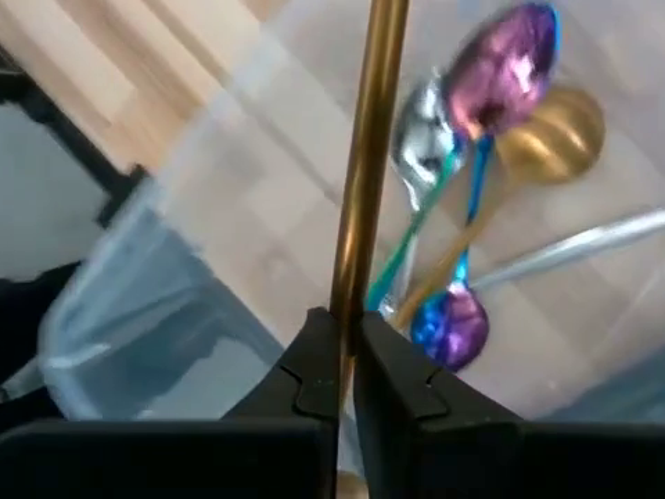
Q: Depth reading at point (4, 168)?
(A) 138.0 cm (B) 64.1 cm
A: (A)
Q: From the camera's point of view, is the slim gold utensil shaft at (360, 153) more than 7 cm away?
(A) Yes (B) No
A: (A)
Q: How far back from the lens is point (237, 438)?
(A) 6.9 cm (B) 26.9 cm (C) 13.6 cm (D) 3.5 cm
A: (D)
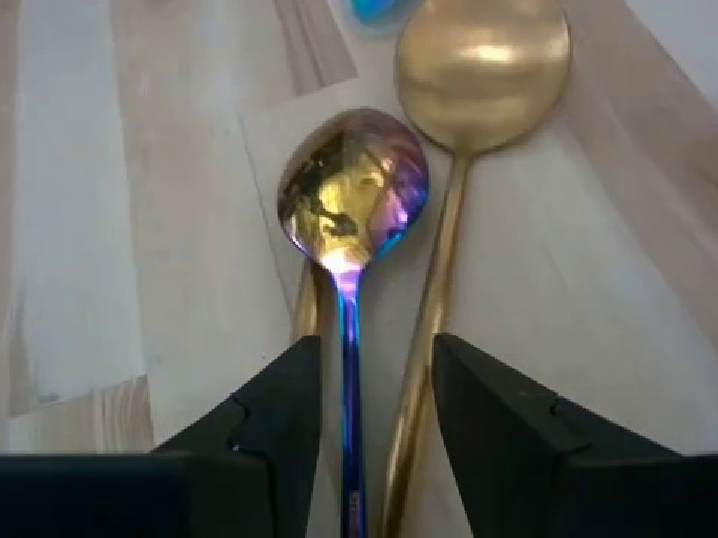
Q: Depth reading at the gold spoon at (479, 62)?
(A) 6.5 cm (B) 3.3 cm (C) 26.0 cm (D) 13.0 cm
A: (D)
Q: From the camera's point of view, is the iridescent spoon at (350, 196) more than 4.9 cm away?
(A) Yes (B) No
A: (A)
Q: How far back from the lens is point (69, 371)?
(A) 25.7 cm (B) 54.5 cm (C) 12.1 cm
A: (C)
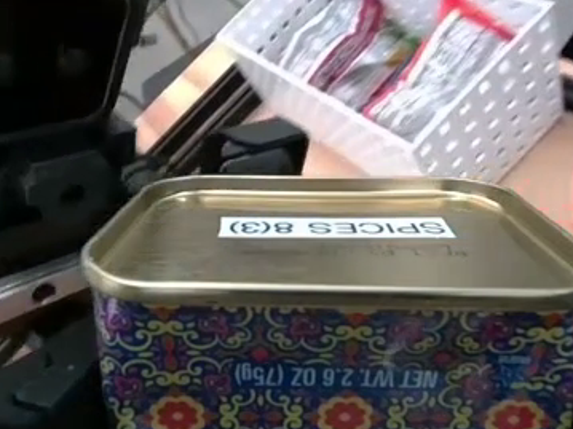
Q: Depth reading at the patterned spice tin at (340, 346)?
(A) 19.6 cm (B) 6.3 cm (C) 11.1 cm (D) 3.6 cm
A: (B)
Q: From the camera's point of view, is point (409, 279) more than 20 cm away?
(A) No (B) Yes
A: (A)
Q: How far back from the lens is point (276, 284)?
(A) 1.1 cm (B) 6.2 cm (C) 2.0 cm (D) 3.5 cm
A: (B)
